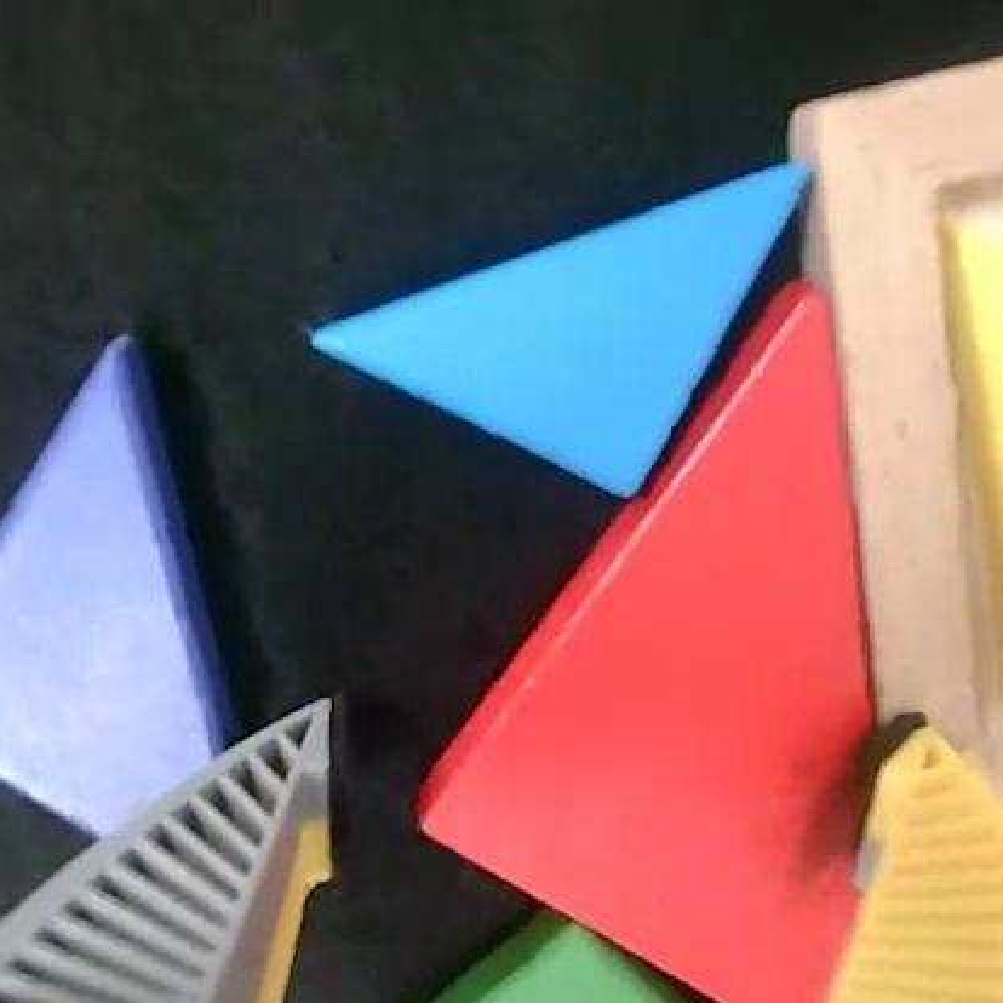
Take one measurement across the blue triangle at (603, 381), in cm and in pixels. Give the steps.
Actual span ≈ 2.4 cm
Edge pixels: (555, 246), (640, 484)
Span in the image = √((640 - 555)² + (484 - 246)²) = 253 px
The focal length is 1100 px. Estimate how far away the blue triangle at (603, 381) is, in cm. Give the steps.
Distance = focal length · actual span / span in the image = 1100 · 2.4 / 253 = 10.4 cm
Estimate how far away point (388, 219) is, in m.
0.101
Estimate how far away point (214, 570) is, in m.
0.114
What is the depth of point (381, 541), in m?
0.112
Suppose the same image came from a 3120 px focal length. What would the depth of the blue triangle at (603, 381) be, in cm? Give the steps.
Distance = focal length · actual span / span in the image = 3120 · 2.4 / 253 = 29.6 cm
